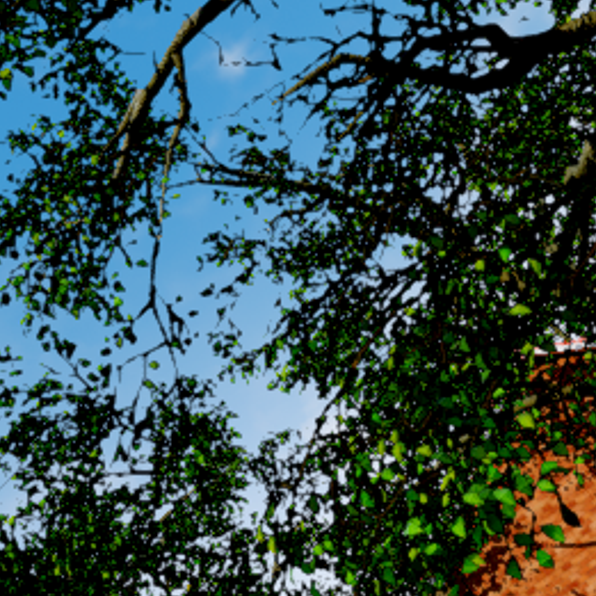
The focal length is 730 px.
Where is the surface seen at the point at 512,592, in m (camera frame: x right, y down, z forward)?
(4.94, 6.91, 17.91)

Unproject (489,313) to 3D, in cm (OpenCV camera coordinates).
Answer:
(406, 32, 1631)

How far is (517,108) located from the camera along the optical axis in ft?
38.5

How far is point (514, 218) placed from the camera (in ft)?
17.9

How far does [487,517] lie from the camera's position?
448 cm

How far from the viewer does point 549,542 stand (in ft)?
59.4

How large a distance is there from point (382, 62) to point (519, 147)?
6.49 meters

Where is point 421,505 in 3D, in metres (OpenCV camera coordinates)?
(0.79, 1.36, 4.95)

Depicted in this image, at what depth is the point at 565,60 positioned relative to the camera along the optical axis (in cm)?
1034

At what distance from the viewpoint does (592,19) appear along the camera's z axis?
201 inches

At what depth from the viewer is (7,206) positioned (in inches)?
462

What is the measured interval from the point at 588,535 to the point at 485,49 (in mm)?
15666

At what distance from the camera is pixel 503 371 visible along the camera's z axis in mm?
5766

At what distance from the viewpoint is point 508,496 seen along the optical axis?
178 inches
